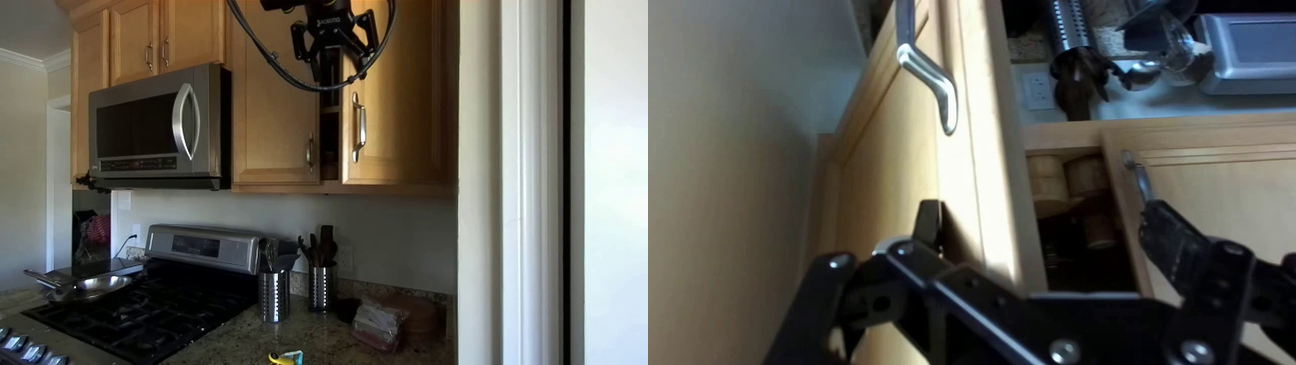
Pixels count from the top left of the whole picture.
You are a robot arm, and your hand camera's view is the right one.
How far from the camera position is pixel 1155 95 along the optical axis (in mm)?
939

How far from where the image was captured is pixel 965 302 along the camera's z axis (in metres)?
0.085

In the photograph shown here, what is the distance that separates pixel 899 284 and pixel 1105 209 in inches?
20.73

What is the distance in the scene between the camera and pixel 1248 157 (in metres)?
0.493

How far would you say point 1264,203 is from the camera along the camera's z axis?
0.472 m

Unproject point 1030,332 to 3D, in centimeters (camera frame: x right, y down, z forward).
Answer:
(1.1, 2.9, 7.3)

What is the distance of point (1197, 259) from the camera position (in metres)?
0.124

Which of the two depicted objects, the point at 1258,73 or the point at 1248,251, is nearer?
the point at 1248,251

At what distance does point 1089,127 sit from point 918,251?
0.452 m

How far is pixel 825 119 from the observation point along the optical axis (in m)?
0.532

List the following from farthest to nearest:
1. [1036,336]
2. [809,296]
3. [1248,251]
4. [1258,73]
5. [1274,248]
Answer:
[1258,73] > [1274,248] > [1248,251] > [809,296] > [1036,336]

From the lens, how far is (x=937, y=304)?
0.093 metres

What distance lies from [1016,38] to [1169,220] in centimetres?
91.8

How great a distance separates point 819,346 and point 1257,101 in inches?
45.89

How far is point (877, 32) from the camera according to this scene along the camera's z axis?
86.8cm

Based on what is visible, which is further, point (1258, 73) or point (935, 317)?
point (1258, 73)

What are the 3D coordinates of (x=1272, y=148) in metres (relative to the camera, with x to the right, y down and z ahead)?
(0.400, -0.046, 0.498)

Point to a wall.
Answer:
(738, 203)
